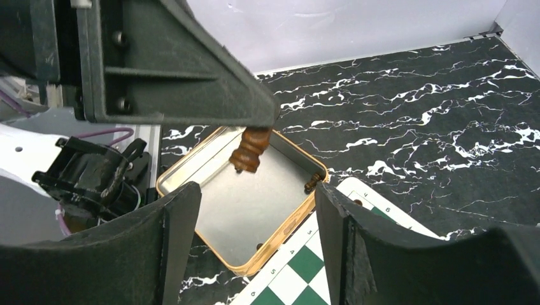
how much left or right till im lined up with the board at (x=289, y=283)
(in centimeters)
Right by 3.3 centimetres.
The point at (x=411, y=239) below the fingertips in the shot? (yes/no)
Yes.
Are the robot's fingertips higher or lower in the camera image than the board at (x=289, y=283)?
Higher.
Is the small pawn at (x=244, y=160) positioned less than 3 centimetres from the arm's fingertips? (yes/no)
Yes.
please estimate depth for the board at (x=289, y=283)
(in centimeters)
About 35.7 centimetres.
